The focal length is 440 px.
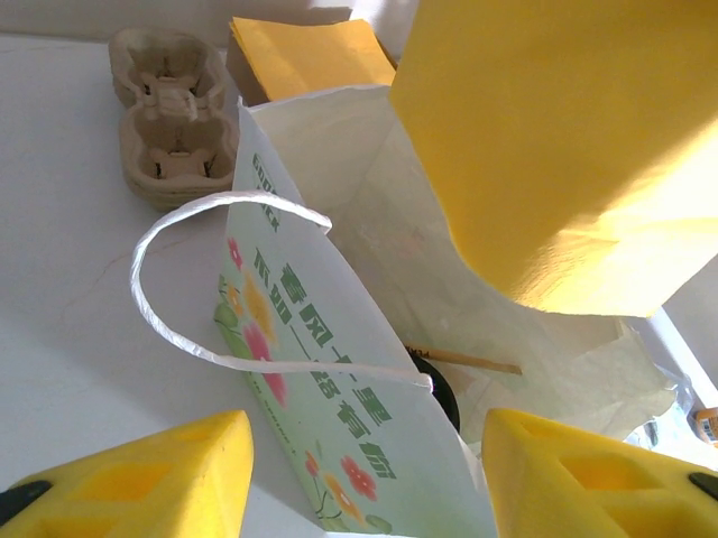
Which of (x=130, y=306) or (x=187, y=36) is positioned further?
(x=187, y=36)

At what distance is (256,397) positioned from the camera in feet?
1.250

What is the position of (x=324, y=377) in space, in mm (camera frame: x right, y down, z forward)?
(-18, 56, 226)

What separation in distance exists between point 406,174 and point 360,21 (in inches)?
16.99

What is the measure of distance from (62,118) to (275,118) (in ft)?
1.213

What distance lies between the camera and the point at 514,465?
76 mm

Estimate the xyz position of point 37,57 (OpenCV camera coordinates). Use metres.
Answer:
(-0.352, -0.231, 0.478)

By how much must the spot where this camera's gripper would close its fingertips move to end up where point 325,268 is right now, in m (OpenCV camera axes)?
(-0.015, -0.035, 0.089)

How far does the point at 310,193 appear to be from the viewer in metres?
0.306

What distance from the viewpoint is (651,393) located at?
207mm

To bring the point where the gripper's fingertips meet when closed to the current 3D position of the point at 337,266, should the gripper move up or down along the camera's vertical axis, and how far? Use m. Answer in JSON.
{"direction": "up", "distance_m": 0.036}

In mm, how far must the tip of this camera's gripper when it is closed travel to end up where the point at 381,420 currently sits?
108

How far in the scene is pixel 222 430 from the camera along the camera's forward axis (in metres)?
0.080

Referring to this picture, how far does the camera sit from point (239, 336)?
1.153 ft

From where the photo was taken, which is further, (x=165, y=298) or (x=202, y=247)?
(x=202, y=247)

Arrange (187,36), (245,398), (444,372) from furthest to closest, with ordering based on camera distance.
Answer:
(187,36) > (245,398) > (444,372)

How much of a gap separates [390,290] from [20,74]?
453 mm

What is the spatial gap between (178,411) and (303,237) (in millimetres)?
251

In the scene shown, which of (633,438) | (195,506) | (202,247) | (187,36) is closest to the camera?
(195,506)

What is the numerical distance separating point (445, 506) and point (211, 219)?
0.368 metres

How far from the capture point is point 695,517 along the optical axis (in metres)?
0.056

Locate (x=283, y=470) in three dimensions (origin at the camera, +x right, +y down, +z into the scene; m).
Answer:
(-0.064, 0.169, 0.367)

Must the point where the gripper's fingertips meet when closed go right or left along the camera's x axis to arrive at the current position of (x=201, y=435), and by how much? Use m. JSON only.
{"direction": "left", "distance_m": 0.030}

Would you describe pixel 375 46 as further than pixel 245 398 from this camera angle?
Yes

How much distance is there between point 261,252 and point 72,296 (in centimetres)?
23.9

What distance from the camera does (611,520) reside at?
5.4cm

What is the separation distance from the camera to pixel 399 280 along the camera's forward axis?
357 mm
